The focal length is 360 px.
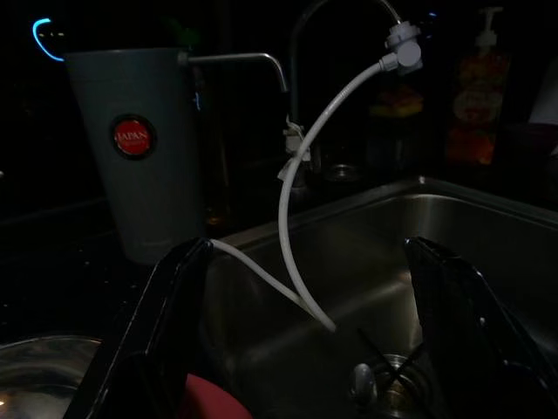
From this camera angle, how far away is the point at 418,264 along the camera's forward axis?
3.91 inches

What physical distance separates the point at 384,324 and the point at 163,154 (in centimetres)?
46.8

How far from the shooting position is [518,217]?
1.828ft

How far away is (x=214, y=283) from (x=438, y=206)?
16.98 inches

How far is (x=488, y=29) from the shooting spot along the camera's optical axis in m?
0.62

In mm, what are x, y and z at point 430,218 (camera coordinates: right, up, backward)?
(279, -24, -656)

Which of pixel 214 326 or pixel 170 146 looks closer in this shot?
pixel 170 146

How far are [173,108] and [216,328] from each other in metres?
0.29

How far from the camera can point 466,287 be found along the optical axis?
0.08m

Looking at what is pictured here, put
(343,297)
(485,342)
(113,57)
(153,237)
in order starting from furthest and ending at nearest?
(343,297) → (153,237) → (113,57) → (485,342)

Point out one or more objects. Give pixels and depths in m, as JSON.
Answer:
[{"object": "drain", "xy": [380, 388], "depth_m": 0.518}]

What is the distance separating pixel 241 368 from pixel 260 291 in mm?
117

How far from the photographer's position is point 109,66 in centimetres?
33.5

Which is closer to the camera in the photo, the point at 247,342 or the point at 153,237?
the point at 153,237

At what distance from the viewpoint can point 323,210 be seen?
0.58 meters

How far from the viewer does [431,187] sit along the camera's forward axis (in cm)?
68.1

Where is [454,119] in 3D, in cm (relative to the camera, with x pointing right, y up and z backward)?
(33.5, 16.6, -67.7)

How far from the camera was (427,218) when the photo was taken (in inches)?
25.90
